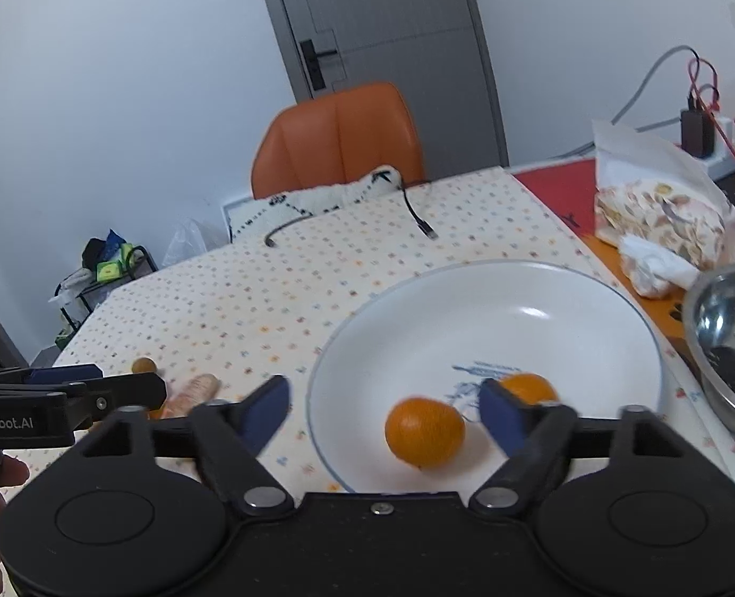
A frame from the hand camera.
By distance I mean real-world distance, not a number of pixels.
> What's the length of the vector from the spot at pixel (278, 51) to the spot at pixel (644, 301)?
They're about 5.6 feet apart.
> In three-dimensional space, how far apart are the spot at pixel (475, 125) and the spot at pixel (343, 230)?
About 4.8 feet.
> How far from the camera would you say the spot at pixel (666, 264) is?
Approximately 0.8 feet.
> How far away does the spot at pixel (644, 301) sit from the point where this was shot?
Depth: 0.8 feet.
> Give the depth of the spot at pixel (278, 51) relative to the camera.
The spot at pixel (278, 51) sits about 4.8 feet away.
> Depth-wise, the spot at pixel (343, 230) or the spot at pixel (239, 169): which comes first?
That would be the spot at pixel (343, 230).
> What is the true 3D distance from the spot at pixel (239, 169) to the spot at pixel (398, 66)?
Just about 2.8 feet.
